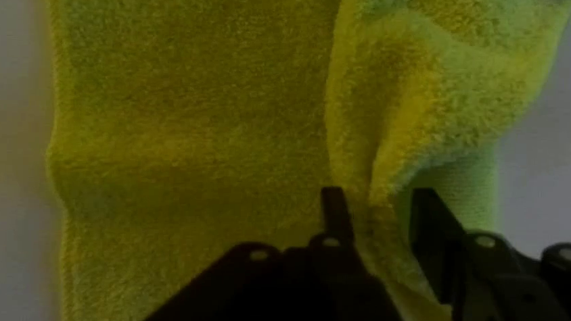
<question>Camera-to-yellow towel located at column 180, row 82 range?</question>
<answer>0.195 m.</answer>
<question>Camera-to-surface at column 122, row 242 range?</question>
<answer>0.202 m.</answer>
<question>Camera-to-surface at column 72, row 124 range?</question>
<answer>0.194 m.</answer>
<question>Camera-to-surface at column 190, row 32 range?</question>
<answer>0.192 m.</answer>
